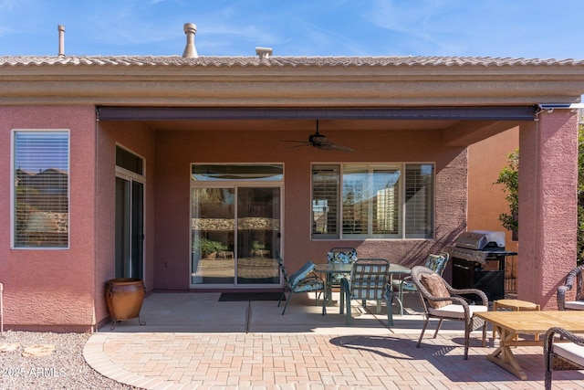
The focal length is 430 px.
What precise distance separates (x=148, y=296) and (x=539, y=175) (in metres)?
7.10

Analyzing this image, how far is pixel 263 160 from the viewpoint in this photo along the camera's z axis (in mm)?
9172

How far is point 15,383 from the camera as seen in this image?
424cm

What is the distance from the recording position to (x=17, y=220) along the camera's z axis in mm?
5938

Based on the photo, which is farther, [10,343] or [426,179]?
[426,179]

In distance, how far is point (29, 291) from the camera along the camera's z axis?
19.1 ft

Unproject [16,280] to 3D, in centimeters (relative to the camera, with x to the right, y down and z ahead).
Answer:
(-371, 116, 582)

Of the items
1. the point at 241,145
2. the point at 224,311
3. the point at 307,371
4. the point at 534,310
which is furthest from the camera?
the point at 241,145

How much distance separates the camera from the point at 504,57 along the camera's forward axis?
7727mm

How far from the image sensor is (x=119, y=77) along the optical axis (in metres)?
5.77

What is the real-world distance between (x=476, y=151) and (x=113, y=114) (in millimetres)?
9460

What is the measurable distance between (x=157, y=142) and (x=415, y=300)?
615 cm

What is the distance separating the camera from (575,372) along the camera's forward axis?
464 centimetres

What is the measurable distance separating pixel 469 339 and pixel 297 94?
387cm

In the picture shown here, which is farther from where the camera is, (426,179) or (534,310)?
(426,179)

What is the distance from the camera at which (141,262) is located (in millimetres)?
8367

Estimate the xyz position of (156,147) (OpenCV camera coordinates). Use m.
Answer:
(-2.87, -1.01, 9.14)

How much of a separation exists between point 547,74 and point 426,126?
3.14 meters

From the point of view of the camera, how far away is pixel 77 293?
19.1 feet

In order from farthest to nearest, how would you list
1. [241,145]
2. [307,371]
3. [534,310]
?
[241,145]
[534,310]
[307,371]

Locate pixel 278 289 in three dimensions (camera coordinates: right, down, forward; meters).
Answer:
(-0.28, 2.01, 9.14)

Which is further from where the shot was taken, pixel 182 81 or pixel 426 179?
pixel 426 179

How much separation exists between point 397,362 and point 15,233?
5267 mm
